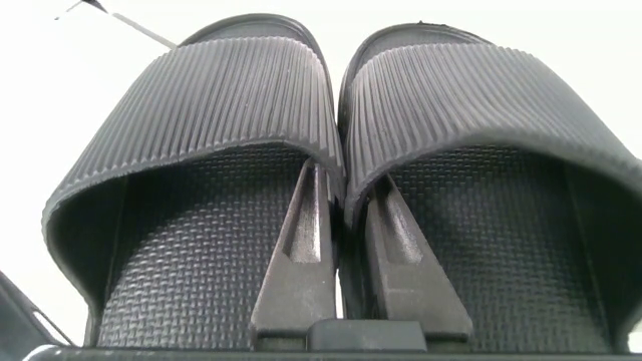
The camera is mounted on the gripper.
Query: what is distance of the point at x=128, y=200 to the camera
(in inches) No need to be exact. Digits only.
Result: 4
Query: depth from camera for the point at x=392, y=60
(in inches) No need to be exact. Digits only.
Result: 4
Query: Camera-to-point at x=69, y=209 range, in inches? No need to be exact. Digits only.
Result: 3
Query: Tell me how far into the scene the point at x=390, y=120 sits, measured from the camera. (in inches) No need to be exact. Digits only.
Result: 3
Query: Which one is more distant from the lens: the point at x=520, y=202 or the point at x=448, y=133?
Result: point at x=520, y=202
Query: What is the depth value of the point at x=203, y=289, in inches? No need to be exact. Digits only.
Result: 4
